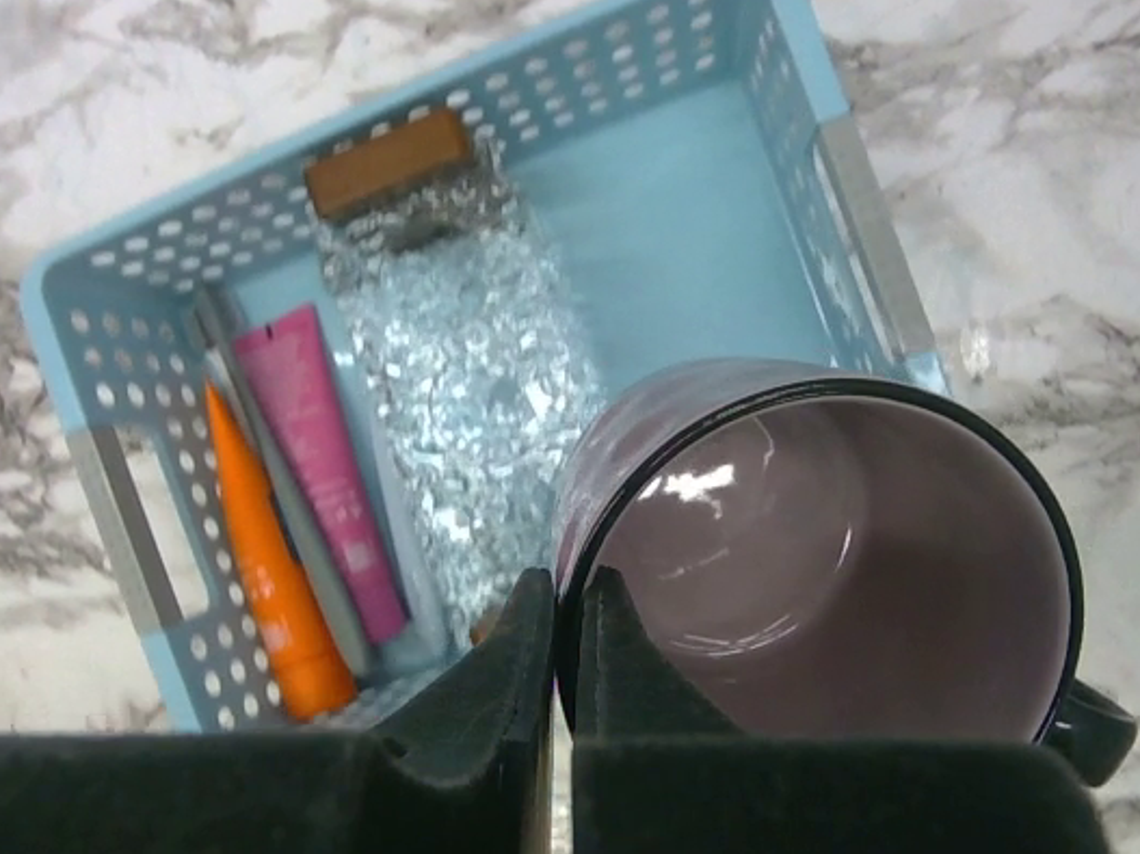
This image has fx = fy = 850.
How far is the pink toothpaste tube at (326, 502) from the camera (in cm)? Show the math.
Physical span ≈ 14.6 cm
Opposite edges: (274, 322), (365, 633)
Apparent span = √((365 - 274)² + (633 - 322)²) = 324 px
Distance from the camera = focal length × physical span / apparent span = 850 × 14.6 / 324 = 38.3 cm
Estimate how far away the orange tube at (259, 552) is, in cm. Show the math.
Physical span ≈ 12.1 cm
Opposite edges: (212, 440), (327, 710)
Apparent span = √((327 - 212)² + (710 - 440)²) = 293 px
Distance from the camera = focal length × physical span / apparent span = 850 × 12.1 / 293 = 35.1 cm
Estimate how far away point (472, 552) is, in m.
0.314
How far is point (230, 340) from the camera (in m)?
0.372
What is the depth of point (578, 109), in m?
0.332
